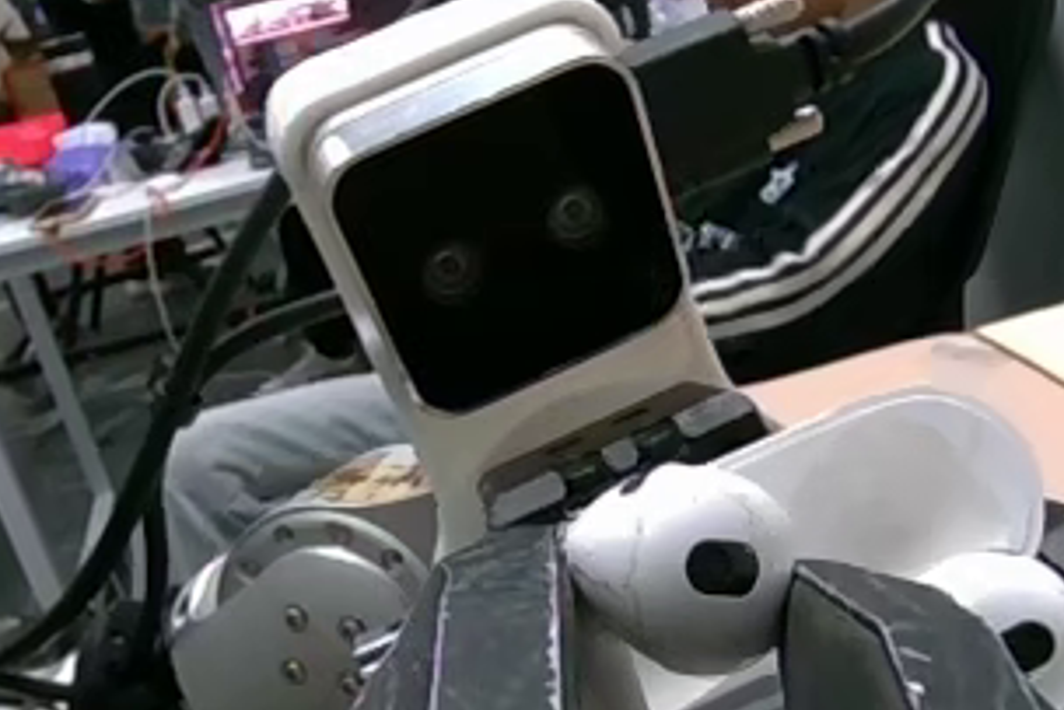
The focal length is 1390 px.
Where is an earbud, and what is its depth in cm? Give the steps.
Pixel: (684, 557)
Endpoints: (616, 488), (772, 644)
Apparent size = sqrt((772 - 616)^2 + (644 - 488)^2) = 221 px
Actual size: about 1.6 cm
Distance from the camera = focal length * actual size / apparent size = 1390 * 1.6 / 221 = 10.1 cm
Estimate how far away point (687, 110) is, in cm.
18.6
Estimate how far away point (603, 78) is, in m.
0.17
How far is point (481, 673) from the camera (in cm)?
7.4
